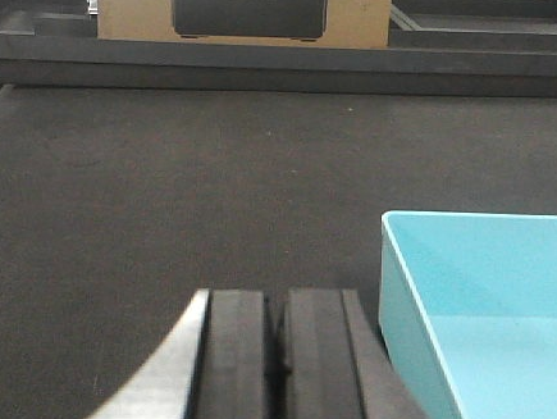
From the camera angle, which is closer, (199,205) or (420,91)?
(199,205)

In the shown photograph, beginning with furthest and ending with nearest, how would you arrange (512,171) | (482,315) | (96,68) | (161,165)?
(96,68) > (512,171) > (161,165) > (482,315)

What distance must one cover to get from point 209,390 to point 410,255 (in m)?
0.467

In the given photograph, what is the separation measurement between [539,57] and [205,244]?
0.712 meters

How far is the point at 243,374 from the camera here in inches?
3.65

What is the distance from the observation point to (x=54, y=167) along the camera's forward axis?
2.469 feet

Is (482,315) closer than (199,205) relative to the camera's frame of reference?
Yes

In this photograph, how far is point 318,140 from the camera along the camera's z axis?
870 mm

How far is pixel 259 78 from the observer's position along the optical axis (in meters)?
1.001

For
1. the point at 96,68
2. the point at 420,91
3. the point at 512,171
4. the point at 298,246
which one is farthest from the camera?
the point at 420,91

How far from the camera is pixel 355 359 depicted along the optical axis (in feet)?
0.312

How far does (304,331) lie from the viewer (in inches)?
3.93

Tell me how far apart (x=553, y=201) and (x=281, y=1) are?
493mm

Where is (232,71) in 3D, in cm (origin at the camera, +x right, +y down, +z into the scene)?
(-7.3, -21.8, 98.7)

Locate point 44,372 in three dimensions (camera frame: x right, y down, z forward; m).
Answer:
(-0.174, 0.120, 0.483)

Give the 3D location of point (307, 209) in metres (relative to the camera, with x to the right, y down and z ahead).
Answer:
(0.032, 0.000, 0.708)

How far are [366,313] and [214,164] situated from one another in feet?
1.030

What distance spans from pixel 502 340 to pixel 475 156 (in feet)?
1.224

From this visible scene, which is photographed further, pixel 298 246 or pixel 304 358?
pixel 298 246

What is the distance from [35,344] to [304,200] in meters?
0.330

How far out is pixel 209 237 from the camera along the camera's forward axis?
2.121ft

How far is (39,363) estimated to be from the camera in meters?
0.490

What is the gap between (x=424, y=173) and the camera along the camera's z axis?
807mm
